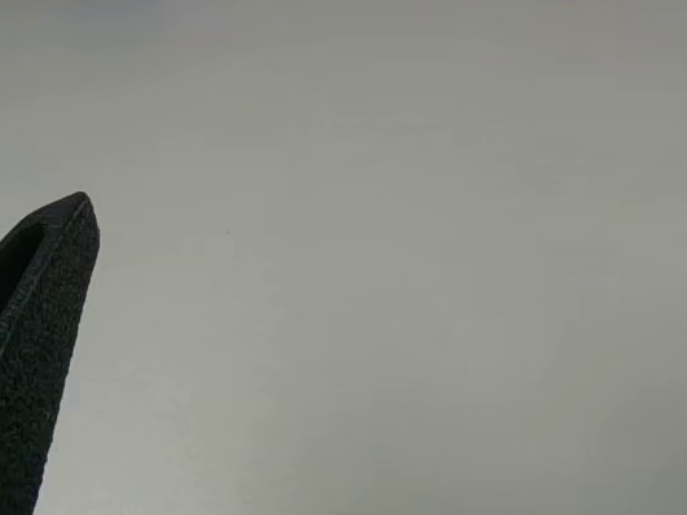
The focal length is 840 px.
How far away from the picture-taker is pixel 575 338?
0.914 ft

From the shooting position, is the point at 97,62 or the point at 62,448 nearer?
the point at 62,448

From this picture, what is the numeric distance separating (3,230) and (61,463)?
0.116m

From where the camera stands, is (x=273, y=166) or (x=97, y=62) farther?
(x=97, y=62)

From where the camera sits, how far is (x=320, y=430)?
254mm

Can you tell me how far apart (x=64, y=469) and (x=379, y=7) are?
31.5 cm

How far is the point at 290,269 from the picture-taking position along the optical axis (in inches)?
12.12

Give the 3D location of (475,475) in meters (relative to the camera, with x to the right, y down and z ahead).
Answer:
(0.038, 0.062, 0.240)

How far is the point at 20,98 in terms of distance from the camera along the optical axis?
0.400 metres

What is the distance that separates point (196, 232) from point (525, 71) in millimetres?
187

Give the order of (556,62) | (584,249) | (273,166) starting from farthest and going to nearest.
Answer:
(556,62), (273,166), (584,249)

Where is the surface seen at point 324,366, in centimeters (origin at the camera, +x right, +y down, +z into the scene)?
(-0.6, 3.5, 27.2)

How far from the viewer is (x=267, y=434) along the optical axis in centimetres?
25.4

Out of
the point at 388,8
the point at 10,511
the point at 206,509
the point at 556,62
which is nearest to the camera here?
the point at 10,511

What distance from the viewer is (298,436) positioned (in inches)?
9.93

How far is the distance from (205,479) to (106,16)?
0.312 metres

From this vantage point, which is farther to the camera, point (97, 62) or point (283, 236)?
point (97, 62)

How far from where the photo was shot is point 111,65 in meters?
0.424

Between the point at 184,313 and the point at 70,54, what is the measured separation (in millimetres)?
206

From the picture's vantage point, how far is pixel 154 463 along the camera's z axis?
24.7 centimetres

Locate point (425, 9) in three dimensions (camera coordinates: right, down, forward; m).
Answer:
(0.045, -0.138, 0.461)

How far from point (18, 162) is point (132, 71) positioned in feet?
0.273

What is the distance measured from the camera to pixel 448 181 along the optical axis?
0.344 metres
